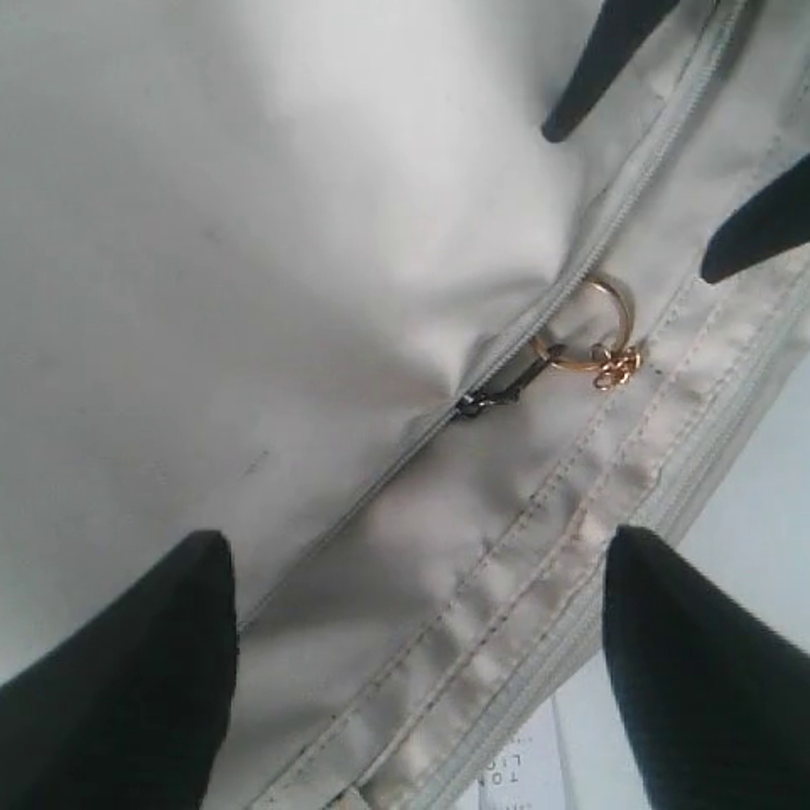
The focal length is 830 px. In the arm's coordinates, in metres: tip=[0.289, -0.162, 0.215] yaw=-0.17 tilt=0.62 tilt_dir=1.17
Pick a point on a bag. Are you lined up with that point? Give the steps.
Bag: pixel (210, 253)
Spot straight below the gripper: (358, 583)
Error right in the picture ≈ -0.039 m
Error up in the picture ≈ 0.079 m
Picture right, in the arm's axes = (cos(yaw), sin(yaw)) = (cos(-0.17), sin(-0.17)) = (0.986, -0.169)
Picture up, in the arm's axes = (-sin(yaw), cos(yaw)) = (0.169, 0.986)
Move = error right × picture right + error up × picture up = -0.039 × (0.986, -0.169) + 0.079 × (0.169, 0.986) = (-0.025, 0.084) m
Target = tip + move = (0.289, -0.162) + (-0.025, 0.084) = (0.264, -0.078) m
Distance to move = √((-0.025)² + 0.084²) = 0.088 m
Lined up (within 0.02 m)? 0.088 ≥ 0.02, so no
